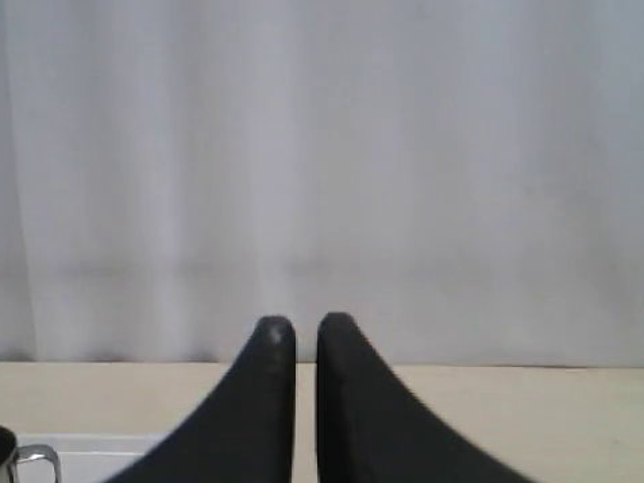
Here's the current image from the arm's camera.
### camera to the spot at (91, 232) distance pls
(in centimeters)
around 73.3 centimetres

### How far is the spot at (18, 255) from me, looking through this camera in centimeters?
around 75.2 centimetres

### Work out how far the spot at (131, 448) is from the spot at (349, 74). (in centimeters)
around 40.3 centimetres

### Give me the depth of the spot at (224, 468). (in centimeters)
around 6.7 centimetres

